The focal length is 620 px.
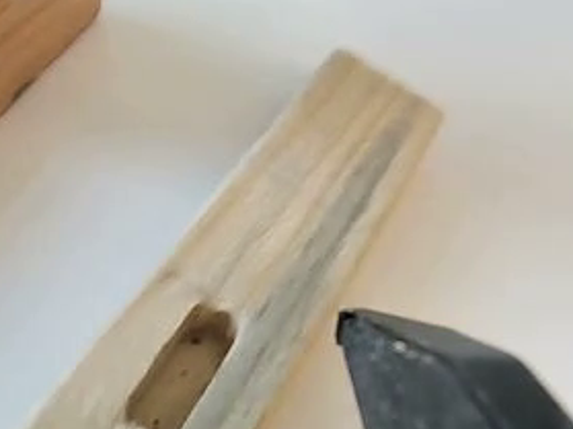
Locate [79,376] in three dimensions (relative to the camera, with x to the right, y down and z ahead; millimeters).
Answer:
(-36, 28, 103)

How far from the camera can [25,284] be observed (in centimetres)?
13.1

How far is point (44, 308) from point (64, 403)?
35 mm

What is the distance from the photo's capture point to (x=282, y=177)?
0.15 metres

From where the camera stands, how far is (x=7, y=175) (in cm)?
15.0

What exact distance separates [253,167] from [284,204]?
0.01 m

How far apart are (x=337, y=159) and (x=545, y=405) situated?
9.4 centimetres

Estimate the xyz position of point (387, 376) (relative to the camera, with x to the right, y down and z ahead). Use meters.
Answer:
(0.014, 0.023, 0.089)

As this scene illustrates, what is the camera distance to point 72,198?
5.94 inches

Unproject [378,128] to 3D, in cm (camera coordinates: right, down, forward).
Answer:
(2.2, -2.1, 16.6)

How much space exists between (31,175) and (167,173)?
1.38 inches

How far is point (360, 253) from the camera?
0.453ft

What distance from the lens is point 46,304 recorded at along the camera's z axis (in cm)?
12.9

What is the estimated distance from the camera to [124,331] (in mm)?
111

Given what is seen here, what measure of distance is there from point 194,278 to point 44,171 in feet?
0.19

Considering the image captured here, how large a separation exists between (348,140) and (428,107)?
0.091ft

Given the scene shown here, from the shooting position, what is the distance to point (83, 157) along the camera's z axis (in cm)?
16.1

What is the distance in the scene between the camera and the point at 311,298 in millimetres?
127
